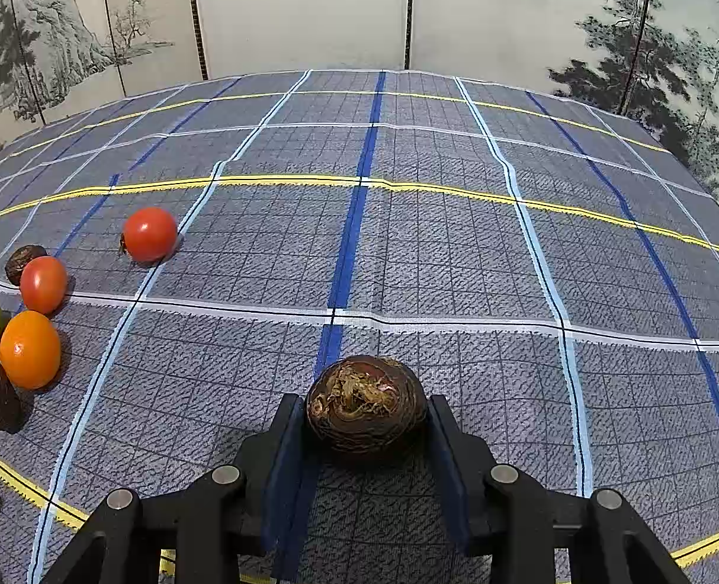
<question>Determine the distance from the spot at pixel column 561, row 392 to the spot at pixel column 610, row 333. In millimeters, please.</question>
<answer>It comes to 50 millimeters.</answer>
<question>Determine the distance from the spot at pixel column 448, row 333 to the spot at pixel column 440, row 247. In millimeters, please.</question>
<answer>It comes to 55 millimeters.</answer>
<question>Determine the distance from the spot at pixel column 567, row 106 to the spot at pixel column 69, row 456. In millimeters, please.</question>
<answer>It comes to 610 millimeters.</answer>
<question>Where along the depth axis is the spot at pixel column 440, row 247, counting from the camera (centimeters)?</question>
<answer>The spot at pixel column 440, row 247 sits about 18.4 centimeters away.</answer>
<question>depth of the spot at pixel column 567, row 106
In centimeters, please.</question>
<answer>Approximately 40.5 centimeters.</answer>
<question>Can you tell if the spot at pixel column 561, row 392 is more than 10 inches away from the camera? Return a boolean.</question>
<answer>False</answer>
